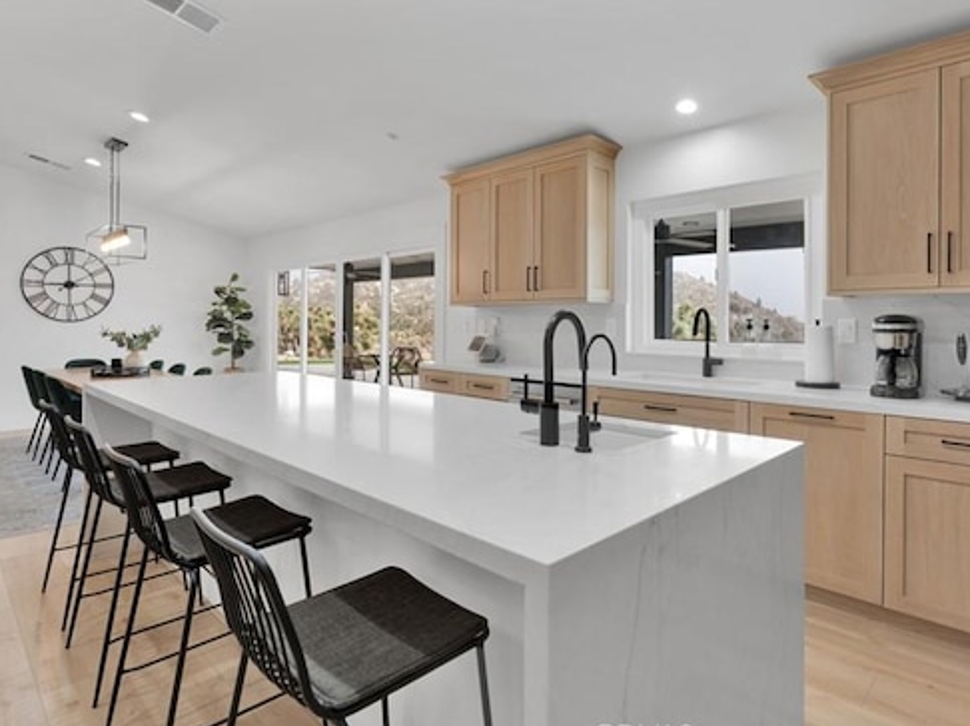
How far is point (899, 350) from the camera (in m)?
2.646
